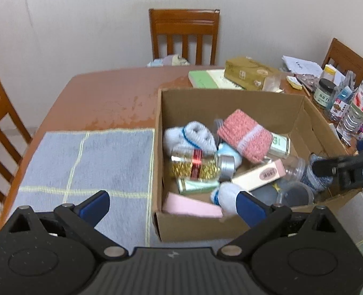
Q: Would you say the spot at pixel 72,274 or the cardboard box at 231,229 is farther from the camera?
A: the cardboard box at 231,229
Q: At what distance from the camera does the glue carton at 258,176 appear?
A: ~26.2 cm
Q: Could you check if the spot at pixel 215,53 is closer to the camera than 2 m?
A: yes
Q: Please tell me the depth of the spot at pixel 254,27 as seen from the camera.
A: ~100.2 cm
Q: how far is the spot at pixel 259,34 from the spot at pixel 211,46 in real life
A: ~33.8 cm
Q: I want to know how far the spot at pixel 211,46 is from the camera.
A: ~104.7 cm
